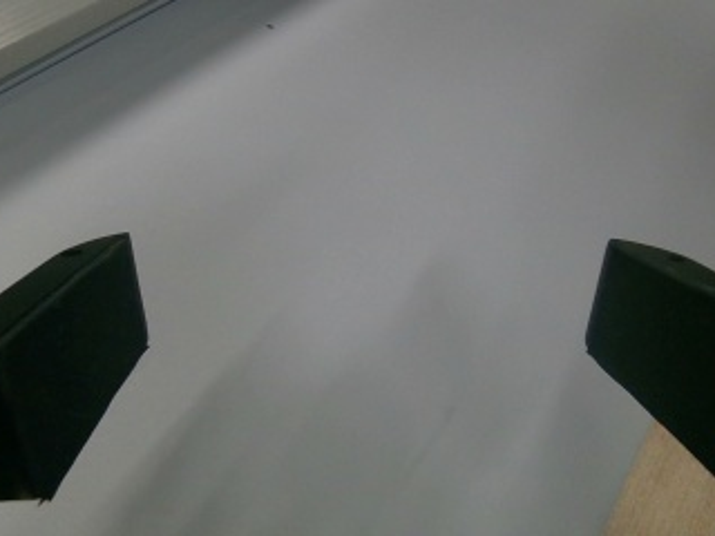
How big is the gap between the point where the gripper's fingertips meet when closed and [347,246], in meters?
0.046

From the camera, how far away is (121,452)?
0.385 ft

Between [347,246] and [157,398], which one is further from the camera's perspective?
[347,246]

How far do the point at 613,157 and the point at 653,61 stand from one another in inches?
2.88

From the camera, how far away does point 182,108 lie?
7.10 inches

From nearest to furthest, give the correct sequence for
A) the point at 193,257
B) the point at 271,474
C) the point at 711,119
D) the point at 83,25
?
1. the point at 271,474
2. the point at 193,257
3. the point at 83,25
4. the point at 711,119

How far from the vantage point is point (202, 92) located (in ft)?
0.609

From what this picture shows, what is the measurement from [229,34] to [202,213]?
96 mm

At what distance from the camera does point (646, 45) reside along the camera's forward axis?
0.232 m

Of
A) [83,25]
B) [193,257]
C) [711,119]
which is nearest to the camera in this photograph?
[193,257]

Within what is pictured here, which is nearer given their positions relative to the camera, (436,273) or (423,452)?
(423,452)

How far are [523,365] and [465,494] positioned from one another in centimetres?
4.1

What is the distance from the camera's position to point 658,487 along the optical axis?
129 millimetres

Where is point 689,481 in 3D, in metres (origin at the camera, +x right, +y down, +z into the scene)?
(0.087, 0.056, 0.131)

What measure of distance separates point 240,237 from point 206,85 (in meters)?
0.074

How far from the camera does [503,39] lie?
8.78 inches

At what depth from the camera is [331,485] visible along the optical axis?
0.119 metres

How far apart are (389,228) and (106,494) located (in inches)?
4.31

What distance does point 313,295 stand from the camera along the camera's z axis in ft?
0.478

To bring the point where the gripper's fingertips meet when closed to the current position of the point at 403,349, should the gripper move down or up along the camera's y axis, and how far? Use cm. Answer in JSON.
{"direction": "down", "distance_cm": 2.1}

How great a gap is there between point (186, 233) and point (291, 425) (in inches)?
2.73

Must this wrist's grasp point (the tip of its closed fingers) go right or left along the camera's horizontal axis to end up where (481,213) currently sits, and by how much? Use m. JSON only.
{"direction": "right", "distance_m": 0.038}

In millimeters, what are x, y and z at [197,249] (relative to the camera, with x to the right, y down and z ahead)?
(-50, -6, 150)

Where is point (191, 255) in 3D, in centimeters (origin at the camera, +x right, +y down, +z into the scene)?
(-5.2, -0.4, 14.8)

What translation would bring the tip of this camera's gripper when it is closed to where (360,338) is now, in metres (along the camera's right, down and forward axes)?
(-0.003, 0.018, 0.028)

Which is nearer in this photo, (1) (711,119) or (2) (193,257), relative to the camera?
(2) (193,257)

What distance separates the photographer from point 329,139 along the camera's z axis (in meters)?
0.180
